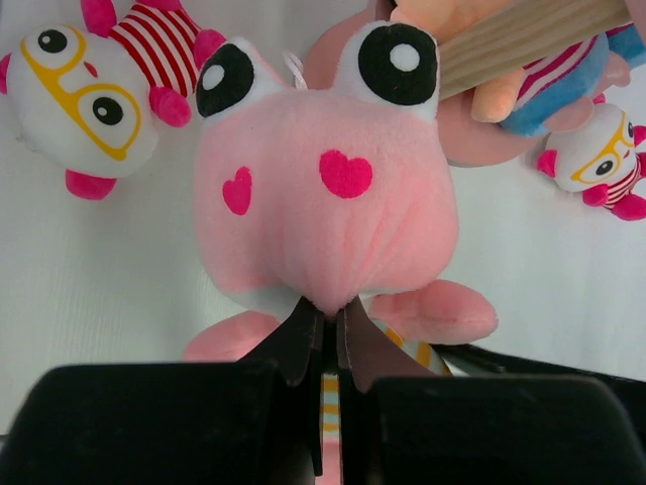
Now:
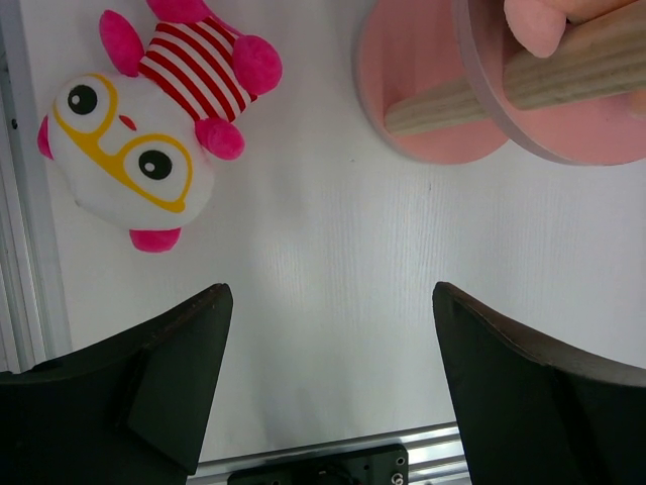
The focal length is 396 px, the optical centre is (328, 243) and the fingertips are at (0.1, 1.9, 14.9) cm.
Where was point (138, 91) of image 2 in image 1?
[106, 47]
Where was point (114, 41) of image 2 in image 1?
[92, 5]
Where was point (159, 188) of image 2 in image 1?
[106, 132]
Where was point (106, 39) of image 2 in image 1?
[84, 2]
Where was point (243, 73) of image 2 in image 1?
[201, 57]
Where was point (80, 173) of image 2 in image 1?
[33, 101]
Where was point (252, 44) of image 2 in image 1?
[212, 36]
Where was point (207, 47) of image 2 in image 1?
[174, 31]
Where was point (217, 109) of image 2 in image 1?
[172, 82]
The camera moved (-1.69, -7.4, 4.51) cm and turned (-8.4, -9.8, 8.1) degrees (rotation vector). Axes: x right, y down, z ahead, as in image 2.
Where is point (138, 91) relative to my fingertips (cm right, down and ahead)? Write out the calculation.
Match in image 1: (106, 47)
Lens distortion: small
Corrected for the turn = (106, 47) rotated by (8.4, 9.8, -8.1) degrees = (146, 19)
Parallax in y = 19 - 91 = -72 px
Pixels from centre = 19 - 243 = -224 px
Depth = (focal length × move down - pixels from centre × move ahead) / parallax = (396 × (-7.4) - (-224) × 4.51) / (-72) = (-2930.4 - (-1010.24)) / (-72) = -1920.16 / (-72) = 26.7 cm
Right of the camera ≈ -12.9 cm
Down from the camera ≈ -10.4 cm
Offset = (right, down, depth) - fingertips = (-12.9, -10.4, 26.7) - (0.1, 1.9, 14.9) = (-13.0, -12.3, 11.8) cm
Between the fingers? no
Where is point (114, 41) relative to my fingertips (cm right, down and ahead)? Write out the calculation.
Match in image 1: (92, 5)
Lens distortion: small
Corrected for the turn = (92, 5) rotated by (8.4, 9.8, -8.1) degrees = (125, -22)
Parallax in y = -22 - 41 = -63 px
Pixels from centre = -22 - 243 = -265 px
Depth = (focal length × move down - pixels from centre × move ahead) / parallax = (396 × (-7.4) - (-265) × 4.51) / (-63) = (-2930.4 - (-1195.15)) / (-63) = -1735.25 / (-63) = 27.5 cm
Right of the camera ≈ -15.1 cm
Down from the camera ≈ -14.2 cm
Offset = (right, down, depth) - fingertips = (-15.1, -14.2, 27.5) - (0.1, 1.9, 14.9) = (-15.2, -16.1, 12.6) cm
Between the fingers? no
